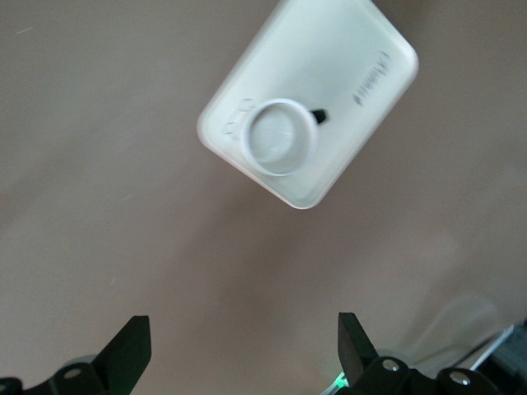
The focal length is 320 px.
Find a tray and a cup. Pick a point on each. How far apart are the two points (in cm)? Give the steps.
Tray: pixel (361, 48), depth ≈ 47.9 cm
Cup: pixel (282, 137), depth ≈ 48.4 cm
Difference across the image ≈ 17.9 cm
Depth difference = 48.4 − 47.9 = 0.5 cm
Distance = √(difference across the image² + depth difference²) = √(17.9² + 0.5²) = 17.9 cm
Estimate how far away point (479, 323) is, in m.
0.664
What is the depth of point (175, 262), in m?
0.494
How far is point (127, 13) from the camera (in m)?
0.406
